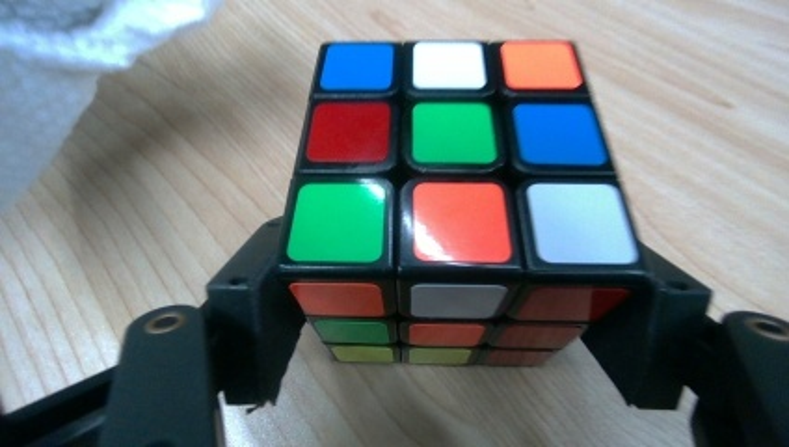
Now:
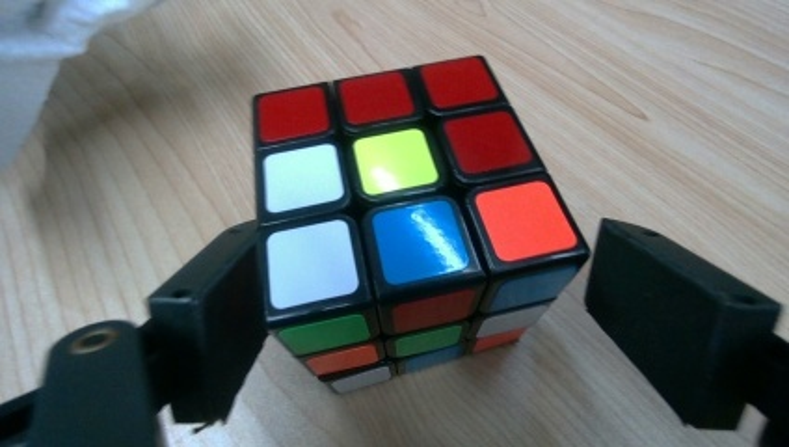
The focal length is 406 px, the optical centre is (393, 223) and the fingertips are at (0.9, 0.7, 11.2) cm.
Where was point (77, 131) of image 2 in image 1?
[106, 161]
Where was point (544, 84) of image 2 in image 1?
[614, 77]
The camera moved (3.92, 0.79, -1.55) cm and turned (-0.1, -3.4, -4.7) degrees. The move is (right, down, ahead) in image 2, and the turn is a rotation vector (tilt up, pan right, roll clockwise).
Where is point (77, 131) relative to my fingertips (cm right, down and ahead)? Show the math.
Match in image 1: (106, 161)
Lens distortion: small
With the camera's turn undone = (106, 161) rotated by (0.1, 3.4, 4.7) degrees = (146, 141)
Disparity in x = 146 - 77 = 69 px
Pixels from centre = 146 - 393 = -247 px
Depth = (focal length * move right - pixels from centre * move ahead) / disparity = (406 * 3.92 - (-247) * (-1.55)) / 69 = (1591.52 - 382.85) / 69 = 1208.67 / 69 = 17.5 cm
Right of the camera ~ -13.8 cm
Down from the camera ~ -4.0 cm
From the fingertips = (right, down, depth) - fingertips = (-13.8, -4.0, 17.5) - (0.9, 0.7, 11.2) = (-14.7, -4.7, 6.3) cm
If I closed now, would that point be between the fingertips? no
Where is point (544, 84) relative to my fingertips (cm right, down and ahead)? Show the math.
Match in image 1: (614, 77)
Lens distortion: small
With the camera's turn undone = (614, 77) rotated by (0.1, 3.4, 4.7) degrees = (658, 91)
Disparity in x = 658 - 544 = 114 px
Pixels from centre = 658 - 393 = 265 px
Depth = (focal length * move right - pixels from centre * move ahead) / disparity = (406 * 3.92 - 265 * (-1.55)) / 114 = (1591.52 - (-410.75)) / 114 = 2002.27 / 114 = 17.6 cm
Right of the camera = (x - centre x) * depth / focal length = (544 - 393) * 17.6 / 406 = 6.5 cm
Down from the camera = (y - centre y) * depth / focal length = (84 - 223) * 17.6 / 406 = -6.0 cm
From the fingertips = (right, down, depth) - fingertips = (6.5, -6.0, 17.6) - (0.9, 0.7, 11.2) = (5.6, -6.7, 6.4) cm
If I closed now, would that point be between the fingertips? no
